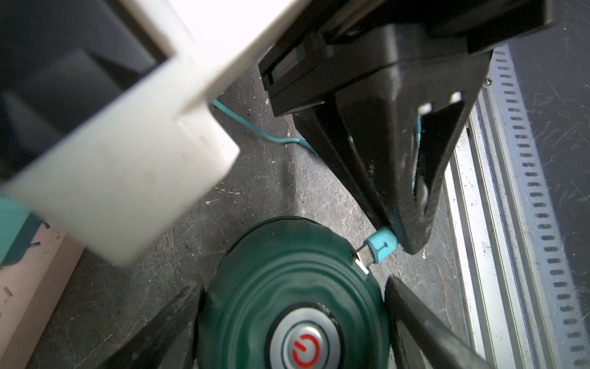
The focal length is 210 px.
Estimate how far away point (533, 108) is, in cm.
25.8
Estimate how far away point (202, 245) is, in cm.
17.8
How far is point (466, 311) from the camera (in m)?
0.197
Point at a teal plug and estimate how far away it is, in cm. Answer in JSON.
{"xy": [381, 244], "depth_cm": 9.1}
